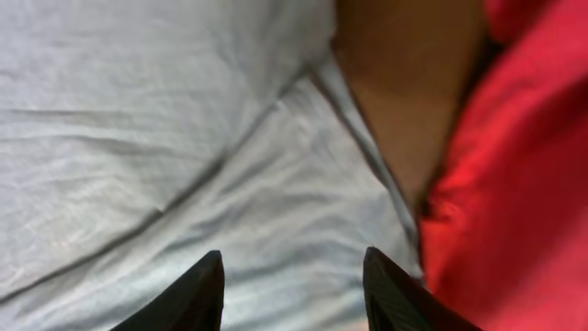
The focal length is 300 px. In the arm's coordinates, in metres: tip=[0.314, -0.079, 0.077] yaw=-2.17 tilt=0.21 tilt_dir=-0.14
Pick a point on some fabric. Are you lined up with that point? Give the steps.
Fabric: pixel (505, 228)
Going straight down, the gripper lands at: (305, 188)
Gap right in the picture ≈ 0.100 m
Gap up in the picture ≈ -0.008 m
Picture right, in the arm's axes = (cos(yaw), sin(yaw)) = (cos(-2.17), sin(-2.17)) = (-0.564, -0.826)
Picture up, in the arm's axes = (-sin(yaw), cos(yaw)) = (0.826, -0.564)
Move = gap right · picture right + gap up · picture up = 0.100 · (-0.564, -0.826) + (-0.008) · (0.826, -0.564) = (-0.063, -0.078) m
Goal = tip + move = (0.314, -0.079) + (-0.063, -0.078) = (0.251, -0.157) m
Length of the move = √((-0.063)² + (-0.078)²) = 0.100 m
Lined up (within 0.02 m)? 0.100 ≥ 0.02, so no
